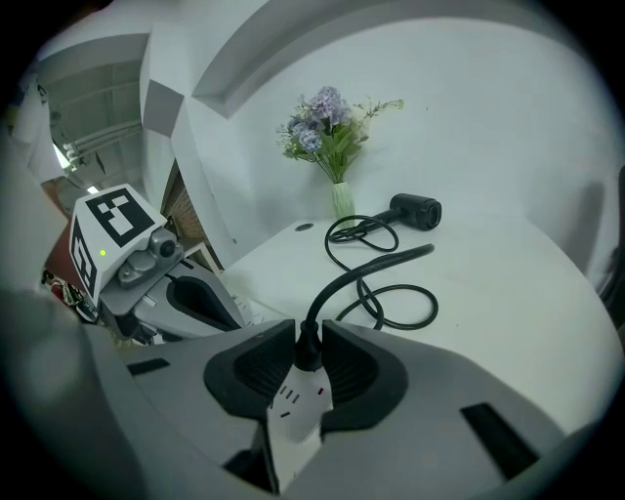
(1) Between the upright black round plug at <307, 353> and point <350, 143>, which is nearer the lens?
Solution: the upright black round plug at <307, 353>
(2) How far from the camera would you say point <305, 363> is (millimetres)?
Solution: 99 millimetres
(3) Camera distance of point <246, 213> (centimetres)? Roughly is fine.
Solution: 70 centimetres
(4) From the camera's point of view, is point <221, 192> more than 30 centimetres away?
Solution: yep
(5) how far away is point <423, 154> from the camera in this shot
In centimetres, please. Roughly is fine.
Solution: 30 centimetres
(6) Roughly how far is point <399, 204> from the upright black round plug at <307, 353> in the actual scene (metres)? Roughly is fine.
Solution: 0.37 metres
